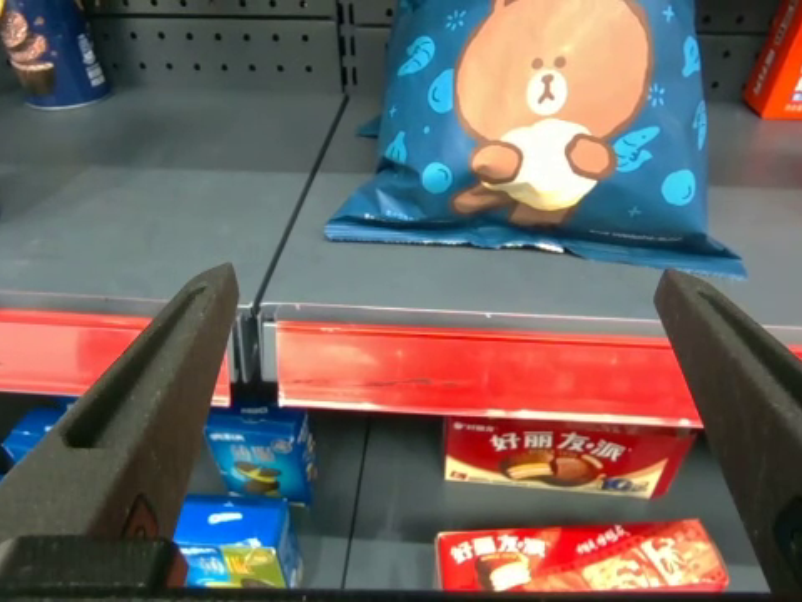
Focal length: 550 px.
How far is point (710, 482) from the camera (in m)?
0.632
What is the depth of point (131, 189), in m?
0.342
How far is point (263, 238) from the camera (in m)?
0.302
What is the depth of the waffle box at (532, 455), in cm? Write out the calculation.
True span ≈ 25.2 cm
Edges: (447, 451), (680, 464)
Span in the image = √((680 - 447)² + (464 - 451)²) = 233 px
Distance from the camera = focal length · true span / span in the image = 550 · 25.2 / 233 = 59.5 cm
